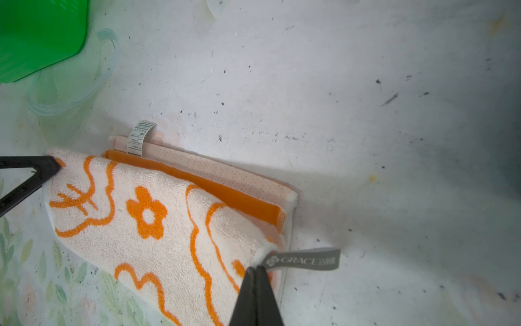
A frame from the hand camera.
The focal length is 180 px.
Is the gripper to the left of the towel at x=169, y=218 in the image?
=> No.
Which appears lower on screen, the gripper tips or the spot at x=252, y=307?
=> The spot at x=252, y=307.
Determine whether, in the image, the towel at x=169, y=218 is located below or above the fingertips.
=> Above.
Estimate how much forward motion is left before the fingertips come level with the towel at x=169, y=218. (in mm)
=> 65 mm.
